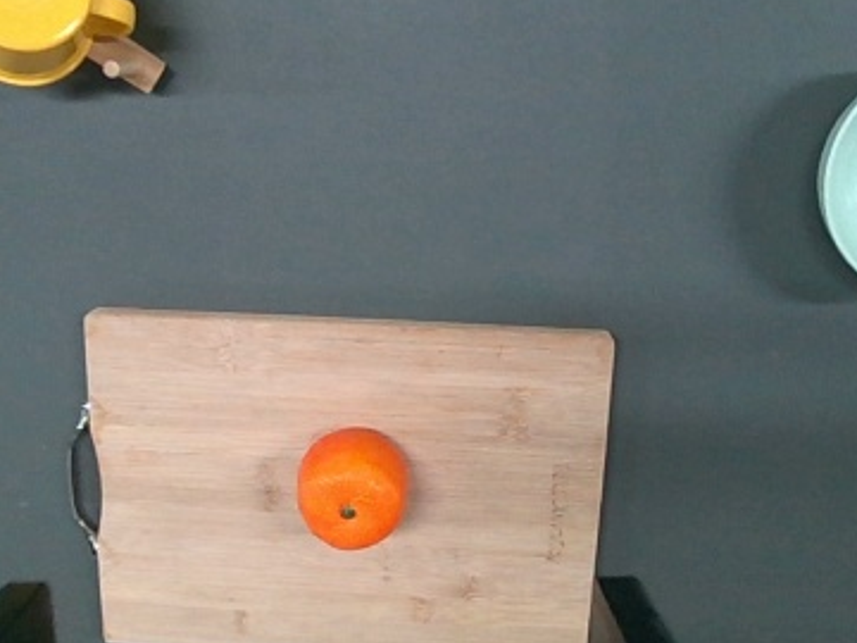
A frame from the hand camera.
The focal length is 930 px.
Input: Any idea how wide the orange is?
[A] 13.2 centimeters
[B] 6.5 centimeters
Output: B
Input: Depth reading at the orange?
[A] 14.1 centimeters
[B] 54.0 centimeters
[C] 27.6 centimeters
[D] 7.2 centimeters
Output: B
